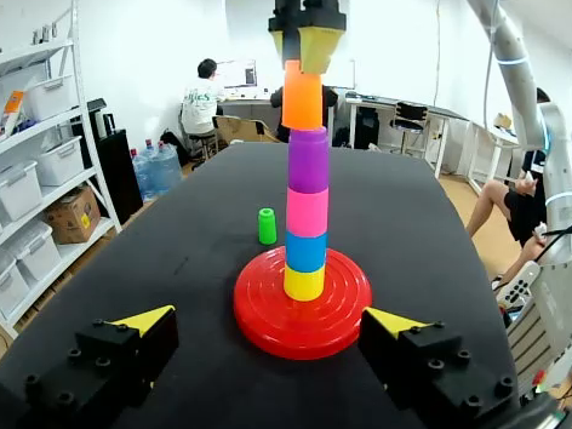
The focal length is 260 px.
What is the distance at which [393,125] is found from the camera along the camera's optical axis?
205.1 cm

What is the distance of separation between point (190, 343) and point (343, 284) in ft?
0.641

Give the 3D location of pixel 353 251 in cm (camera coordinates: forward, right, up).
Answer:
(39.5, 10.8, -5.8)

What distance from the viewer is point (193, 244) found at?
40.5 cm

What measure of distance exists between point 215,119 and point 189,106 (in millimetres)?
597

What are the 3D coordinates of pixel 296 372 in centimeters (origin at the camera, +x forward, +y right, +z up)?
(22.7, 1.3, -16.3)

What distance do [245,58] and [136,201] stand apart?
2.067 m

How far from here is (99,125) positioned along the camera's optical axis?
4.403 feet

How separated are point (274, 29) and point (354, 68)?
2.785m

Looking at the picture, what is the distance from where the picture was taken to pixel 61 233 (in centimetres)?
114.3

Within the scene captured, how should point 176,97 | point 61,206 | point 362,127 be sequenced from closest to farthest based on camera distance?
point 61,206 → point 362,127 → point 176,97

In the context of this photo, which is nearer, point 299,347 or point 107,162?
point 299,347

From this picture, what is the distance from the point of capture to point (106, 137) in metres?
1.375

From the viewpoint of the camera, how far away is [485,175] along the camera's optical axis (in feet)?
7.161

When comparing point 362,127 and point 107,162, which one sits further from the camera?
point 362,127

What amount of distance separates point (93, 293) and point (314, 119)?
0.379 m

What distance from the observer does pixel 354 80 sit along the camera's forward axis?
8.133ft

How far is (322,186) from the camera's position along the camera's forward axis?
216 millimetres

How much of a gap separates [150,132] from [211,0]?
1.968 metres

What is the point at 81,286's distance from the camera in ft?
0.974

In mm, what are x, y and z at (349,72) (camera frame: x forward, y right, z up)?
(2439, 722, 1559)

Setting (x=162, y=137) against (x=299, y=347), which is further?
(x=162, y=137)

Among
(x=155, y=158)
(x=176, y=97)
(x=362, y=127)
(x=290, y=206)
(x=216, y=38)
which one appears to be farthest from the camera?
(x=216, y=38)
